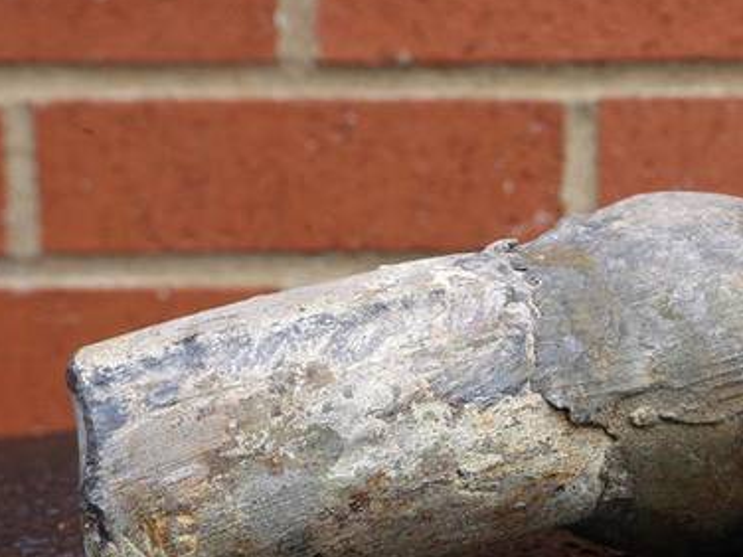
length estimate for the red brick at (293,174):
192 mm
